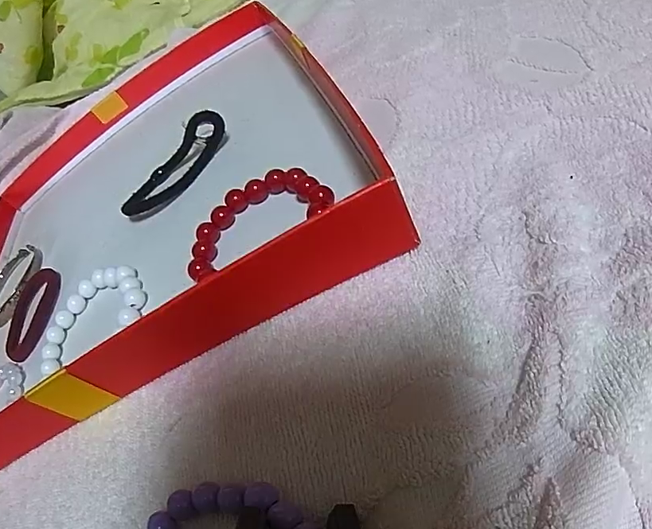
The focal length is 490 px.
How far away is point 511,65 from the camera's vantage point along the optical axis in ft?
0.709

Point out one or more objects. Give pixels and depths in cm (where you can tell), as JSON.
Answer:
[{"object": "purple bead bracelet", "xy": [204, 524]}, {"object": "red box", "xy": [173, 357], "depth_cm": 16.5}]

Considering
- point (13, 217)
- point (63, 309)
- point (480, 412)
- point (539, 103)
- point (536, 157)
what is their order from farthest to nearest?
1. point (13, 217)
2. point (63, 309)
3. point (539, 103)
4. point (536, 157)
5. point (480, 412)

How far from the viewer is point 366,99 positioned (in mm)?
232

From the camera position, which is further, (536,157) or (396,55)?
(396,55)

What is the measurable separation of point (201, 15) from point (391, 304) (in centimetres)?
51.6

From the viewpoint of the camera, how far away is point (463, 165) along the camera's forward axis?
0.183 metres

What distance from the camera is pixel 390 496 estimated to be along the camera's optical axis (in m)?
0.111

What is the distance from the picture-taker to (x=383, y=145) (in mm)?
205

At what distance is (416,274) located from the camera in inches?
6.11

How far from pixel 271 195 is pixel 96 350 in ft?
0.309

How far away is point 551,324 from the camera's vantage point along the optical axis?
125mm

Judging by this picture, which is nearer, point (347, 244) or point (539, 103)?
point (347, 244)

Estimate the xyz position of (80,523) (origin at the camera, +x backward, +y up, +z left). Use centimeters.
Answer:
(-14.4, -9.1, 9.1)

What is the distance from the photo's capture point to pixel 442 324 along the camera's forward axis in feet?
0.455

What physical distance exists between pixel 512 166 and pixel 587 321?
75 millimetres

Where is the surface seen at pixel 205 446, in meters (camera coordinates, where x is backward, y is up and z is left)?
(-0.143, -0.057, 0.038)

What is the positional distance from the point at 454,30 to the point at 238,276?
20.6 centimetres
